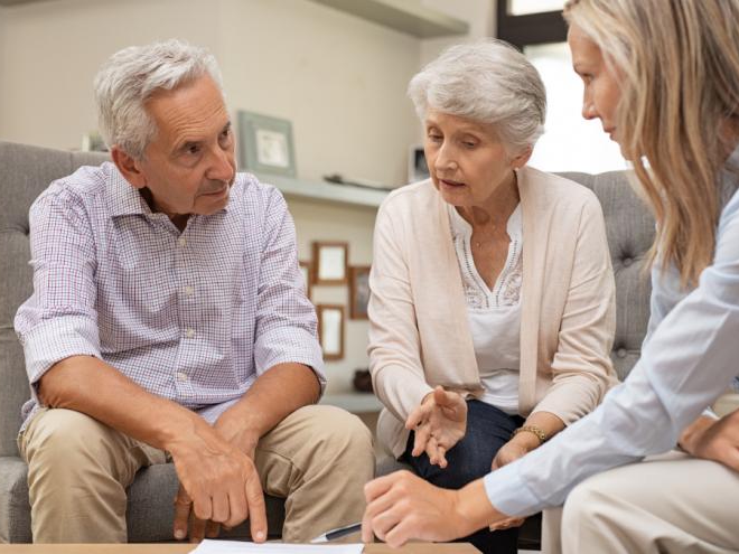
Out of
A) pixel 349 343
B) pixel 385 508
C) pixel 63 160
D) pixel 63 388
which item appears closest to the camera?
pixel 385 508

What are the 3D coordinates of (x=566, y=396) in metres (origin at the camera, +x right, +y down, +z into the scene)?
(0.34, 0.21, 2.01)

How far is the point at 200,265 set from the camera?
7.10ft

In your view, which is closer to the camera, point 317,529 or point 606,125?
point 606,125

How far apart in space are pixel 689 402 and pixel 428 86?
37.7 inches

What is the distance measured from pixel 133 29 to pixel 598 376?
10.7 feet

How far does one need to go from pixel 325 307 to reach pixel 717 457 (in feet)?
12.5

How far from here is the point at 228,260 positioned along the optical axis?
2185mm

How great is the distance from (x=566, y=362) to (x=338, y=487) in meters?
0.47

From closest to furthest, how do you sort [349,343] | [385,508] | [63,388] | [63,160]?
[385,508] → [63,388] → [63,160] → [349,343]

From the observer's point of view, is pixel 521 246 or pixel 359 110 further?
pixel 359 110

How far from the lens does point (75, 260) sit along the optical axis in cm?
205

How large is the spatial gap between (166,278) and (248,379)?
0.25 metres

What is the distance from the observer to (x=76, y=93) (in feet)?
16.2

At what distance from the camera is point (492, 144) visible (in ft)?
6.80

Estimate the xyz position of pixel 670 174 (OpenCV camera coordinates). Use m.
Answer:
(0.35, -0.12, 1.33)

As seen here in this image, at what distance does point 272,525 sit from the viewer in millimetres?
2013

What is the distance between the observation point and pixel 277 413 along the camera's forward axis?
200 centimetres

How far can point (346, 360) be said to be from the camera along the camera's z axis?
5169 millimetres

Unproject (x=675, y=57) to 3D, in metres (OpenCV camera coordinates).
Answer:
(0.35, -0.25, 1.30)

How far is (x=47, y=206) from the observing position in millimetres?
2089

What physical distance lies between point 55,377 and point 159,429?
0.22 metres

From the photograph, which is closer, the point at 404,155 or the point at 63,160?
the point at 63,160
